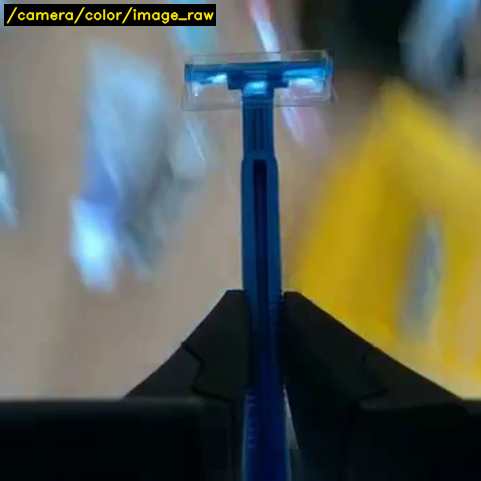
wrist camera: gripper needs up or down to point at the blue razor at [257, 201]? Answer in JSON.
{"value": "up"}
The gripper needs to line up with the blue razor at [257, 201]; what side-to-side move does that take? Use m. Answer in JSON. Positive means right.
{"right_m": -0.003}
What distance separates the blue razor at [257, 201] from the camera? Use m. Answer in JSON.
{"value_m": 0.100}
